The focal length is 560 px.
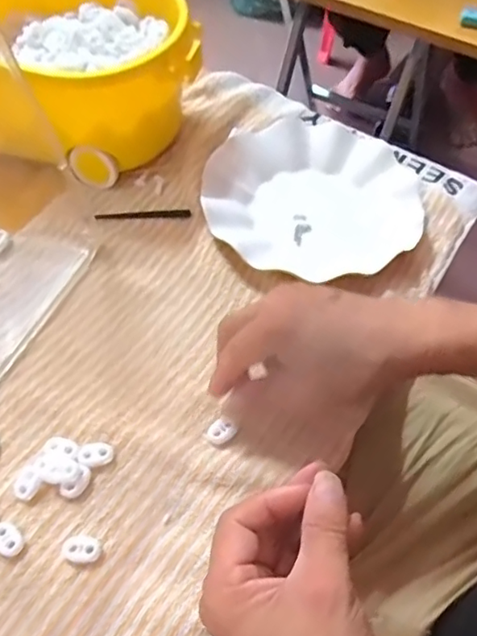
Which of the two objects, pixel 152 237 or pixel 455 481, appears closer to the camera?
pixel 455 481

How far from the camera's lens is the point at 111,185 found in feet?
1.71

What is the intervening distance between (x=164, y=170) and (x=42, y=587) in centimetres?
36.3

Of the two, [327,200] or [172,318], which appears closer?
[172,318]

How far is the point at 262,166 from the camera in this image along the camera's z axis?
53.5cm

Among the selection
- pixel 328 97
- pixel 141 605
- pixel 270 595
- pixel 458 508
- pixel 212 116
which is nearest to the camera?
pixel 270 595

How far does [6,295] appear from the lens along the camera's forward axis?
45.3cm

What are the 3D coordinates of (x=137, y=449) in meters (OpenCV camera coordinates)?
(-0.068, 0.089, 0.371)

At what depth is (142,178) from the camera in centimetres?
52.6

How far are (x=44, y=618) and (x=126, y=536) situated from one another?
2.49 inches

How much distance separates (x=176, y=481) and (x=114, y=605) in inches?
3.27

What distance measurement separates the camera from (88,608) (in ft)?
1.03

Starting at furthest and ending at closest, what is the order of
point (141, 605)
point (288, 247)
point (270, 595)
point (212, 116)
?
1. point (212, 116)
2. point (288, 247)
3. point (141, 605)
4. point (270, 595)

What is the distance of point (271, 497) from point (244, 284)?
0.22 m

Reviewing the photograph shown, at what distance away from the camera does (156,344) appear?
42.6 centimetres

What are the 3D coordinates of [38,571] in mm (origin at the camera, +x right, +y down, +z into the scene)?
(-120, 153, 326)

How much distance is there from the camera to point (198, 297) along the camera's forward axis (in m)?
0.45

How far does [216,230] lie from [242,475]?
20.4 cm

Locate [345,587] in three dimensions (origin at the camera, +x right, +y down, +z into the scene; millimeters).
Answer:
(46, 118, 227)

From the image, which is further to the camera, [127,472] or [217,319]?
[217,319]

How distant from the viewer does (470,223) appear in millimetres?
524

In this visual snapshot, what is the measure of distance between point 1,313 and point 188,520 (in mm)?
218

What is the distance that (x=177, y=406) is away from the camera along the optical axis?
0.39 m
